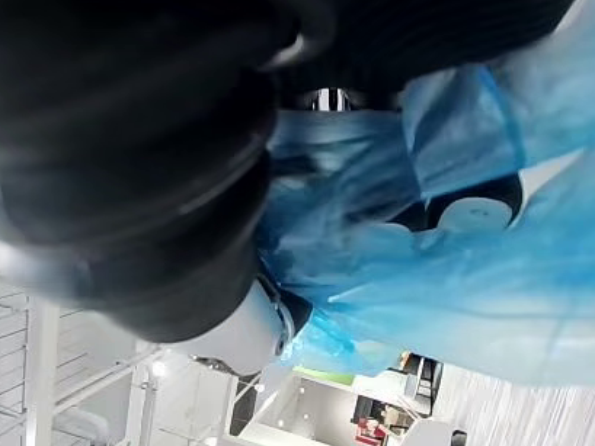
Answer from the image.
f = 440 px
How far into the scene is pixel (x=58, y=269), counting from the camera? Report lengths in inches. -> About 2.5 in
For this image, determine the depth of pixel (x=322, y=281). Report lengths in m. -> About 0.112 m
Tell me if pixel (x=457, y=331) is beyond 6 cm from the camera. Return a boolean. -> True
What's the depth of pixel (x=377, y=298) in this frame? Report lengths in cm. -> About 11.5 cm
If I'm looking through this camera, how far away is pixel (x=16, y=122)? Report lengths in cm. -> About 4.7 cm
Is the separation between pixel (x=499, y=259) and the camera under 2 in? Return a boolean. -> False
